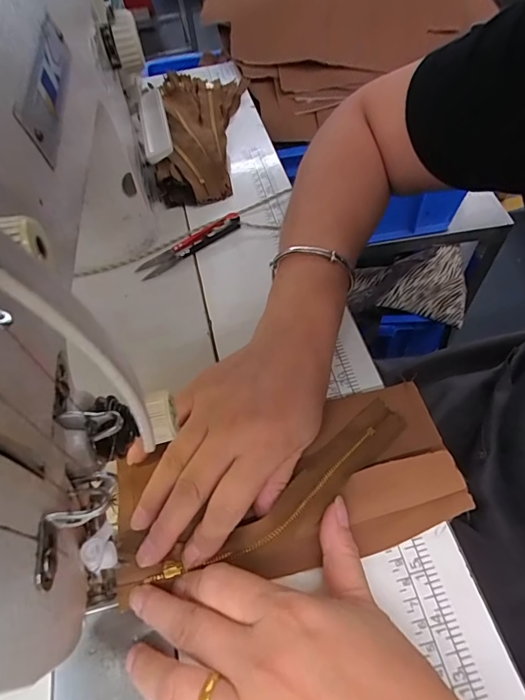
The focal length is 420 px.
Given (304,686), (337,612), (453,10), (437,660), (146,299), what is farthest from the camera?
(453,10)

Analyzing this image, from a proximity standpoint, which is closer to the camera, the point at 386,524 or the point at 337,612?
the point at 337,612

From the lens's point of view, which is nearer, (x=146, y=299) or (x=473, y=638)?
(x=473, y=638)

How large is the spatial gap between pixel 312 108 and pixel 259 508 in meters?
0.572

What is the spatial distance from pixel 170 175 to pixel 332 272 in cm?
22.5

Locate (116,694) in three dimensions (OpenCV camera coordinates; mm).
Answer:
(-75, 177, 217)

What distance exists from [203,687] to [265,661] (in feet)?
0.094

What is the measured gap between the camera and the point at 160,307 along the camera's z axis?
1.187 feet

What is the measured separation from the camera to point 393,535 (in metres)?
0.242

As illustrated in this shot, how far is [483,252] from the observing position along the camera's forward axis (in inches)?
32.30

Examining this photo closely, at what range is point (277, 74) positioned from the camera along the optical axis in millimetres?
585

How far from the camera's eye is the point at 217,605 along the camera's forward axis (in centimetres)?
20.0

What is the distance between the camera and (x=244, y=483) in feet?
0.756

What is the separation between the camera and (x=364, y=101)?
34.2 centimetres

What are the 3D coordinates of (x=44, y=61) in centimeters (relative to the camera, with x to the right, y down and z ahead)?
(-9.6, -12.8, 18.7)

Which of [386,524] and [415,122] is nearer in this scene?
[386,524]

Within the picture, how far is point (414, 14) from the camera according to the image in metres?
0.576

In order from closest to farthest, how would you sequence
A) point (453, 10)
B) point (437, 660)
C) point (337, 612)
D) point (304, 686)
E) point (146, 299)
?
point (304, 686) → point (337, 612) → point (437, 660) → point (146, 299) → point (453, 10)

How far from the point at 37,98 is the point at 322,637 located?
0.253 metres

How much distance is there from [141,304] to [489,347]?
0.397 m

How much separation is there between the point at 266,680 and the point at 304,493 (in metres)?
0.100

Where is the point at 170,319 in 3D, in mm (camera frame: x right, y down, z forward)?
(-77, -26, 356)

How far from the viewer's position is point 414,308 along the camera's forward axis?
2.694ft
